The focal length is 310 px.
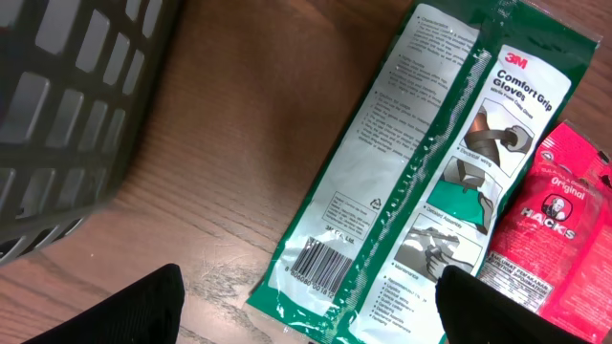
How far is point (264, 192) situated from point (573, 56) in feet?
0.84

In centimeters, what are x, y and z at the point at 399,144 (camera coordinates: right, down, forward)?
(6.7, -2.1, 22.7)

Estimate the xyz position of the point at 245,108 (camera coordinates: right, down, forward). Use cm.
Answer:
(-4.8, -5.0, 23.8)

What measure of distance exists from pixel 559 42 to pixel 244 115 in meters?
0.24

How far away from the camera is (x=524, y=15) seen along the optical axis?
0.770 ft

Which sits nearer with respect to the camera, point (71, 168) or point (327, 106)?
point (71, 168)

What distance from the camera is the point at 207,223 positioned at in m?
0.23

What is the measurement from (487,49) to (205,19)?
0.21 metres

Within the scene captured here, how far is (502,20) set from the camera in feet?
0.76

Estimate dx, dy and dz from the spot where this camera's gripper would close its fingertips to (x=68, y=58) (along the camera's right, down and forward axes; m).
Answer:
(-0.098, -0.081, 0.032)

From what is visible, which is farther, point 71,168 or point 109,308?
point 71,168

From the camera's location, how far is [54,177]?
146 millimetres

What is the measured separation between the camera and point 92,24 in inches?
5.33

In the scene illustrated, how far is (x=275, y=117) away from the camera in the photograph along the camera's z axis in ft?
0.78

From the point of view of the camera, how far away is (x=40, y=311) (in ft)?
0.75

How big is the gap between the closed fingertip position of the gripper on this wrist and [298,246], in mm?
133

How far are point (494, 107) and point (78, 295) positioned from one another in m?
0.34

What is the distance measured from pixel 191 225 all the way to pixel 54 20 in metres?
0.15

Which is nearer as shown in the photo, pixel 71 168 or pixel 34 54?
pixel 34 54

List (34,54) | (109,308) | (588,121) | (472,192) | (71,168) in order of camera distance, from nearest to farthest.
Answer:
(109,308)
(34,54)
(71,168)
(472,192)
(588,121)

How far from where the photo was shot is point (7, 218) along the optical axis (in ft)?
0.42

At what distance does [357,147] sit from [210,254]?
136mm

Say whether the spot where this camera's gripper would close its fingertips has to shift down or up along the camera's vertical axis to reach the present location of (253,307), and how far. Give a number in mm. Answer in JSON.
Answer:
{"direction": "down", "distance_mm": 64}

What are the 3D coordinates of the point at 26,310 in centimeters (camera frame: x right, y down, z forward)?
(-20.9, 10.2, 22.9)

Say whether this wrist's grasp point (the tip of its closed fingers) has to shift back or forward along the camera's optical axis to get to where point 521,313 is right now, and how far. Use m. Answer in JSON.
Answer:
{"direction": "back", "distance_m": 0.031}

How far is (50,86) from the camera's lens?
0.12m

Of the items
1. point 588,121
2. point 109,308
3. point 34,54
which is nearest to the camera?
point 109,308
